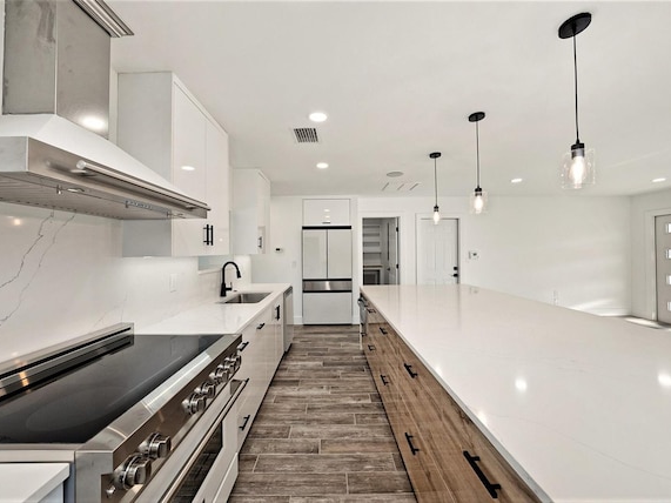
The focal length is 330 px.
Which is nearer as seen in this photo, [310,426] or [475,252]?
[310,426]

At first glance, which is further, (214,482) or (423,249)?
(423,249)

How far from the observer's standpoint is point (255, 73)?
192 centimetres

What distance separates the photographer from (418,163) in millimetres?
4021

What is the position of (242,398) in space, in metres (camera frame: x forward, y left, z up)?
(2.13, 0.60, -0.95)

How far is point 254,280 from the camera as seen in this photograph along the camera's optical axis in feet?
20.4

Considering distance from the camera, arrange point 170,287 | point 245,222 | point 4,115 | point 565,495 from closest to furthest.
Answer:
point 565,495 < point 4,115 < point 170,287 < point 245,222

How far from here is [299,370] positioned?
3.72m

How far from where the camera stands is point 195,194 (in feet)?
7.10

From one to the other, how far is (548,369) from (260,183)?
3808 millimetres

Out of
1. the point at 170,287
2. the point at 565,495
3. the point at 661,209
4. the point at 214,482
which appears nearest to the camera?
the point at 565,495

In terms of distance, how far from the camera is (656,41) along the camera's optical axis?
1700 mm

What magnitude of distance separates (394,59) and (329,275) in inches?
179

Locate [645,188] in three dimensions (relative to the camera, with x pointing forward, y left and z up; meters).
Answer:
(5.88, -5.42, 1.10)

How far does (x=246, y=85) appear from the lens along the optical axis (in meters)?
2.05

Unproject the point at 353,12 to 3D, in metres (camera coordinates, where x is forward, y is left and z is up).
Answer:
(1.43, -0.08, 1.03)

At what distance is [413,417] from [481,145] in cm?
271

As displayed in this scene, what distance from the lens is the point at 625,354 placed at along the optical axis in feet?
4.36

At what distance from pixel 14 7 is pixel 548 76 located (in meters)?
2.52

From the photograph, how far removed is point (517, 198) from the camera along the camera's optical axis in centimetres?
656

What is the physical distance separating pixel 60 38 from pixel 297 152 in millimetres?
2413

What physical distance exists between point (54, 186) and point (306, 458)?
2.02 m

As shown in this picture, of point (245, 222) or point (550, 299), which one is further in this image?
point (550, 299)
